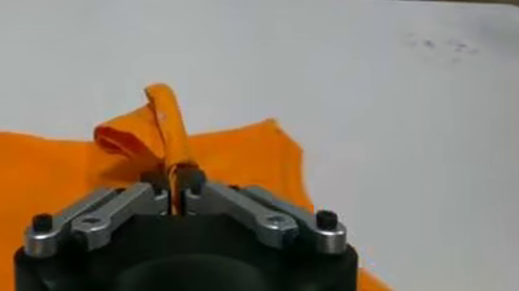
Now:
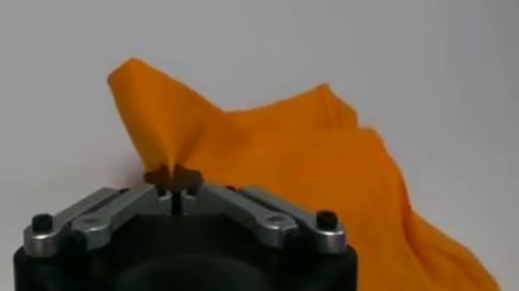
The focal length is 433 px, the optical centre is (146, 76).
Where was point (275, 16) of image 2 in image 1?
[186, 56]
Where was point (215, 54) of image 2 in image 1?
[108, 85]
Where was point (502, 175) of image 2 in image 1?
[392, 224]
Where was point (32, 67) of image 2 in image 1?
out of view
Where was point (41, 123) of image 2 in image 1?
out of view
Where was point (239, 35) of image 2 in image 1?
[142, 71]
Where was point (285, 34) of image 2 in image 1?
[191, 73]
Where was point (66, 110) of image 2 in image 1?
out of view
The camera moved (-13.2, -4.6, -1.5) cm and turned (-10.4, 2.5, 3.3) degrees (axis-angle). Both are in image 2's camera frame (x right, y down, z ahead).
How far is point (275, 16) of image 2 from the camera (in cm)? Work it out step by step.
Match in image 1: (186, 56)
Lens distortion: small
With the camera's turn undone = (186, 56) rotated by (10.4, -2.5, -3.3) degrees = (164, -26)
Disparity in x = 164 - 275 = -111 px
Pixels from centre = 164 - 146 = 18 px
Depth = (focal length * move right - pixels from centre * move ahead) / disparity = (433 * (-13.2) - 18 * (-1.5)) / (-111) = (-5715.6 - (-27)) / (-111) = -5688.6 / (-111) = 51.2 cm
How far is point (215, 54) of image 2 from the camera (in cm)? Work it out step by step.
Match in image 1: (108, 85)
Lens distortion: small
With the camera's turn undone = (108, 85) rotated by (10.4, -2.5, -3.3) degrees = (87, 8)
Disparity in x = 87 - 215 = -128 px
Pixels from centre = 87 - 146 = -59 px
Depth = (focal length * move right - pixels from centre * move ahead) / disparity = (433 * (-13.2) - (-59) * (-1.5)) / (-128) = (-5715.6 - 88.5) / (-128) = -5804.1 / (-128) = 45.3 cm
